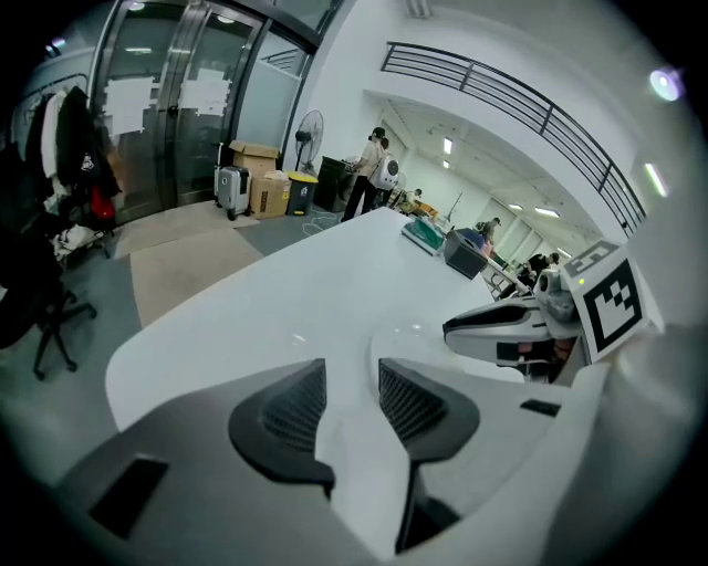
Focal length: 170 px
Input: Find the depth of the spot at pixel [342, 388]. Reply in plain English.
Output: 0.15 m from the camera.
Input: Tell me the distance from the viewpoint to the spot at pixel [370, 173]. Reply in plain English.
Output: Roughly 1.92 m from the viewpoint.
Input: Tell me the distance from the viewpoint to the spot at pixel [367, 373]. Reply in plain English.
Output: Roughly 0.18 m.
Input: What is the distance between the camera and the spot at pixel [375, 126]? Reply in plain English.
Output: Its depth is about 3.19 m.
Input: How far into the scene is the spot at pixel [351, 301], counting from the camera? Reply in plain English.
Output: It's about 0.26 m away.
Input: How much further away from here is the spot at pixel [479, 215] than the spot at pixel [253, 258]? Reply in plain English.
Output: It's 3.95 m farther away.
Input: Judging from the image, how far is the spot at pixel [253, 258] from the spot at pixel [370, 173]? Reply in plain English.
Output: I get 1.72 m.
